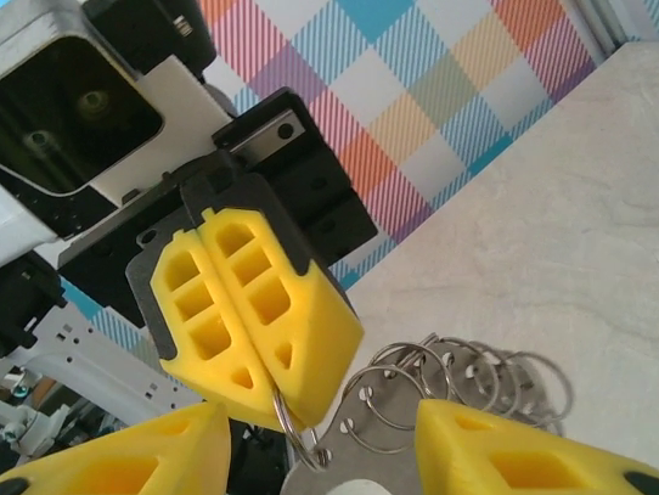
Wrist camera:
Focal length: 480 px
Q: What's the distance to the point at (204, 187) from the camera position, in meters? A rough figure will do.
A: approximately 0.15 m
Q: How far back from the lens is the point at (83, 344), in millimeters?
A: approximately 454 mm
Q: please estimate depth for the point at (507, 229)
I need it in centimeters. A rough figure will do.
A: approximately 62 cm
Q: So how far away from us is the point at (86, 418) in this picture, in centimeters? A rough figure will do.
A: approximately 125 cm
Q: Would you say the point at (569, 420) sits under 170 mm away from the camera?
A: no
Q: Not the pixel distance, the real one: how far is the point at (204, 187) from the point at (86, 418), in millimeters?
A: approximately 1345 mm
